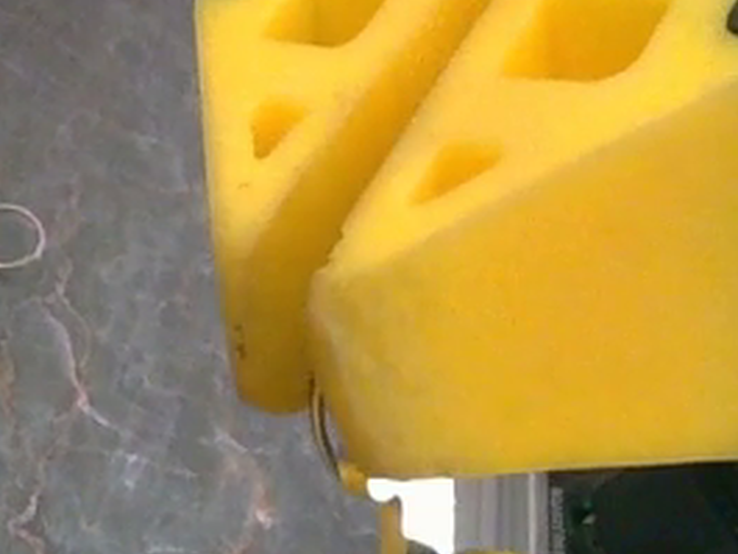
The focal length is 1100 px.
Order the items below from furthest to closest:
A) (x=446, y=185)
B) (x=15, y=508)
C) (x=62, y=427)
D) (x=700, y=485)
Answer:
(x=700, y=485) → (x=62, y=427) → (x=15, y=508) → (x=446, y=185)

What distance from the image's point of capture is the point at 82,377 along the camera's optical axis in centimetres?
33.1

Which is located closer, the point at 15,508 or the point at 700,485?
the point at 15,508

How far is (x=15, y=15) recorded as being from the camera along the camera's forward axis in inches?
16.64

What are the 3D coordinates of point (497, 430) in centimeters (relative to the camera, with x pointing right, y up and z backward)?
(0.9, -1.0, -7.5)

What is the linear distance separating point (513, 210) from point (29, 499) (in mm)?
253

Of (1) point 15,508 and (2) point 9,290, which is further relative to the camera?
(2) point 9,290

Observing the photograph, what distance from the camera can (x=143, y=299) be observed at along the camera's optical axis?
0.371 meters

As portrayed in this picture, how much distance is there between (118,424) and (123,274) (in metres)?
0.061

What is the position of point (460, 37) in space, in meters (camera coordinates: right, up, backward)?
(0.008, 0.020, -0.089)

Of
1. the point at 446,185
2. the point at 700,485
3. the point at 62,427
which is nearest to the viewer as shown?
the point at 446,185

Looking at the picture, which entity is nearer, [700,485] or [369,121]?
[369,121]

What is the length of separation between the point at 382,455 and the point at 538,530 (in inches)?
14.52

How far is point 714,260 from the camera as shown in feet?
0.236

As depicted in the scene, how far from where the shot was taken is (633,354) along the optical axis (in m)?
0.074

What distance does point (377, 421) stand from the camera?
0.073 metres

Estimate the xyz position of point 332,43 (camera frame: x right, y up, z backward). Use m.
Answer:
(-0.003, 0.021, -0.095)

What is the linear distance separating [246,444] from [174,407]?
0.091 feet

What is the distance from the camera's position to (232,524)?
335 mm

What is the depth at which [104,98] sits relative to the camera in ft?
1.399

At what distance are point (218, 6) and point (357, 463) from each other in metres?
0.044

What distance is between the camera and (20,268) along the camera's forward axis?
342 mm
